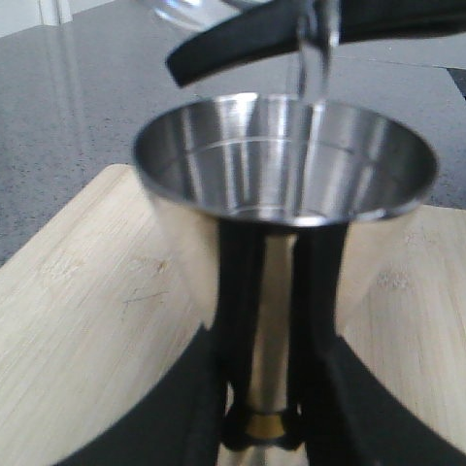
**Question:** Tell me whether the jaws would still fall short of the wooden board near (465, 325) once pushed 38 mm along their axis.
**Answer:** Yes

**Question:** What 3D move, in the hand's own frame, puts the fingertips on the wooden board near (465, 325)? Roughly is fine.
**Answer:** You'd move 9 cm to the right, 5 cm down and 9 cm forward.

